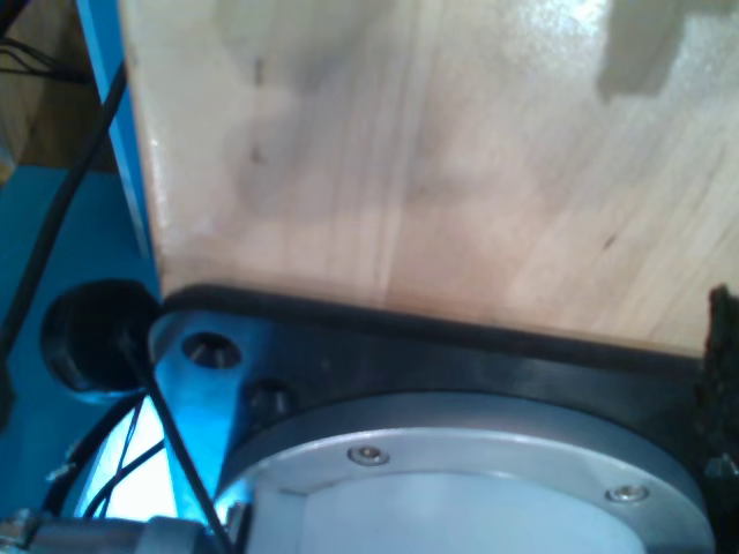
Operator: I'm trying to figure out if the point at 214,62 or the point at 696,454 is closer to the camera. Which?
Robot: The point at 214,62.
Operator: Based on this photo, what's the distance between the point at 592,470 and the point at 214,62?
Robot: Around 10.4 cm.
Operator: How far is the point at 529,424 from me, looking through this camera?
Robot: Around 13.3 cm.
